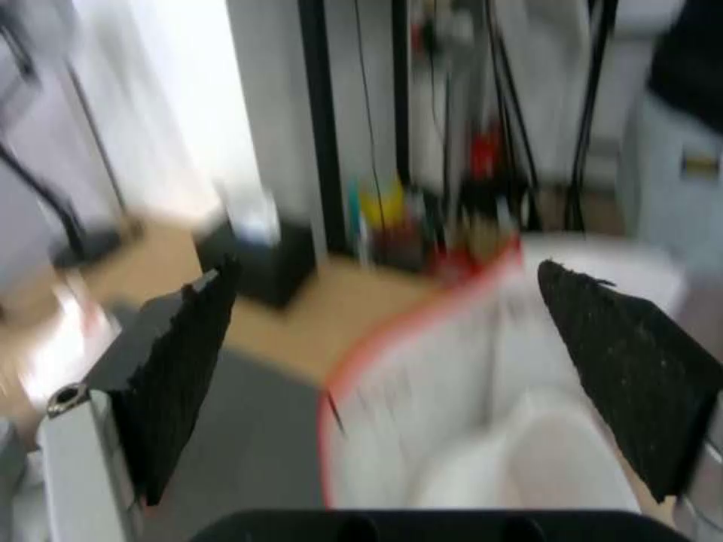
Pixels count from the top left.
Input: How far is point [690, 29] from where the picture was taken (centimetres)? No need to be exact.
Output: 66
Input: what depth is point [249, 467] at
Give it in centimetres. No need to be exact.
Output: 49
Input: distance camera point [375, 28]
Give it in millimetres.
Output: 1097
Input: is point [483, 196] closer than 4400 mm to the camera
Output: Yes
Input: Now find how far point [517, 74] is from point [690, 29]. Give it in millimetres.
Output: 2164
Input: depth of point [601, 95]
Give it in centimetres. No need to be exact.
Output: 239
